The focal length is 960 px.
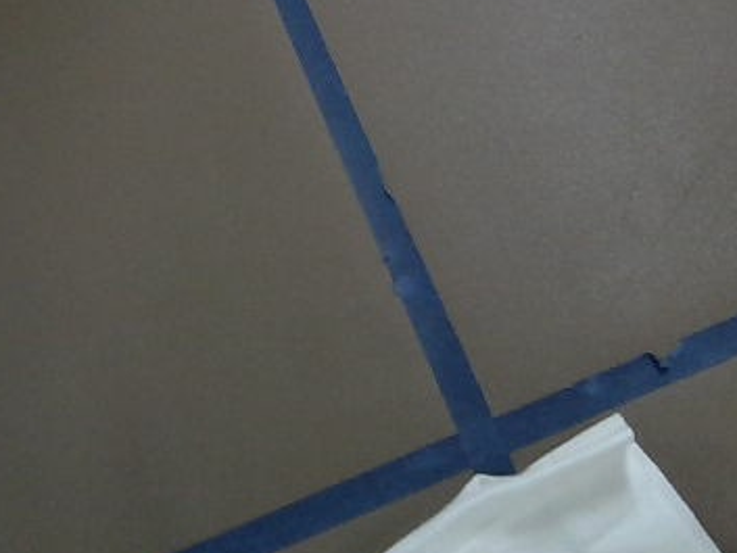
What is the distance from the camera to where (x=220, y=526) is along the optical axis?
9.79 inches

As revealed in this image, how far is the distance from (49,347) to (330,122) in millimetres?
106

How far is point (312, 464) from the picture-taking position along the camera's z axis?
25.1cm

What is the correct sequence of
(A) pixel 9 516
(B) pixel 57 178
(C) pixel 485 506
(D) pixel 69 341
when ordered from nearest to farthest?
(C) pixel 485 506, (A) pixel 9 516, (D) pixel 69 341, (B) pixel 57 178

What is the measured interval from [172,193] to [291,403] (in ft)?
0.268

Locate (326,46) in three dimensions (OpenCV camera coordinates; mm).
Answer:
(-13, -75, 314)

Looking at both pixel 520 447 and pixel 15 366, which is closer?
pixel 520 447

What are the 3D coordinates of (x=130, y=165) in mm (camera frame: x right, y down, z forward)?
(-74, -35, 308)

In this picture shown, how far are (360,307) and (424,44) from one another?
9.3 centimetres

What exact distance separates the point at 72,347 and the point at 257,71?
10.4cm

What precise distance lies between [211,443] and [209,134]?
3.97 inches

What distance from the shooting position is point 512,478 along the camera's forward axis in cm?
23.6

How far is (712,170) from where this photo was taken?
0.264 meters

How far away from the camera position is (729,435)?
230 mm

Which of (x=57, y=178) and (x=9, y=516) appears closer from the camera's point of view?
(x=9, y=516)

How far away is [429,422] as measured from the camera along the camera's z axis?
9.79 inches

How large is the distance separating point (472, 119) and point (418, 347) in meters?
0.075

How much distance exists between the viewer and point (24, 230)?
1.000ft

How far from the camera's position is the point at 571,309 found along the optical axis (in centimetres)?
25.4

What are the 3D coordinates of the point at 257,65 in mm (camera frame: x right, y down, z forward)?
(-36, -69, 316)

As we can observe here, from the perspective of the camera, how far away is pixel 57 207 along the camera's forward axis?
0.306 meters

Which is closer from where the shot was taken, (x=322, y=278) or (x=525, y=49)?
(x=322, y=278)

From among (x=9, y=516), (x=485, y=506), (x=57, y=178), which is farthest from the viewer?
(x=57, y=178)
